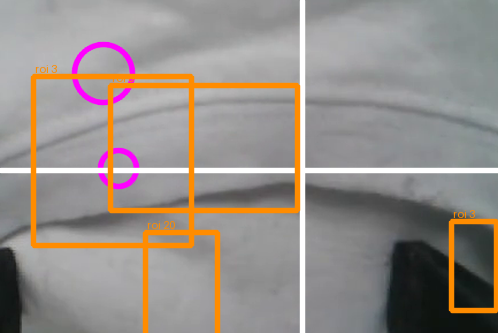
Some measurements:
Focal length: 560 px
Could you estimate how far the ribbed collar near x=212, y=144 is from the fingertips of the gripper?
About 1.3 inches from the ribbed collar near x=212, y=144.
